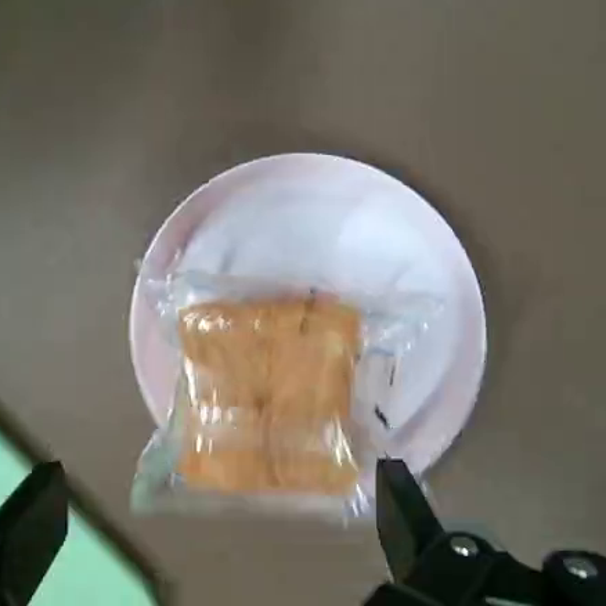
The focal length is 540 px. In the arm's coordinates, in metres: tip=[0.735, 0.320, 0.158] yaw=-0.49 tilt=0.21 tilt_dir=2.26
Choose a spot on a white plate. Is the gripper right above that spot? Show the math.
White plate: at (363, 212)
Where the gripper would land: (265, 403)
Gap right in the image ≈ 0.039 m
Gap up in the image ≈ 0.083 m
Image right, in the arm's axes = (cos(yaw), sin(yaw)) = (cos(-0.49), sin(-0.49)) = (0.882, -0.471)
Image up, in the arm's axes = (-sin(yaw), cos(yaw)) = (0.471, 0.882)
Move = gap right * image right + gap up * image up = 0.039 * (0.882, -0.471) + 0.083 * (0.471, 0.882) = (0.073, 0.055) m
New position = tip + move = (0.735, 0.320) + (0.073, 0.055) = (0.808, 0.375) m
Length of the move = sqrt(0.073^2 + 0.055^2) = 0.091 m
Lined up (within 0.02 m)? 0.091 >= 0.02, so no
